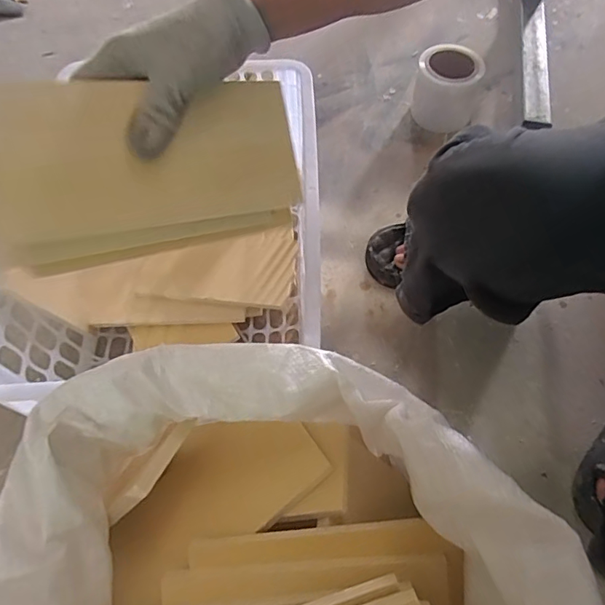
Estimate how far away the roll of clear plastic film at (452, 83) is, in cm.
84.0
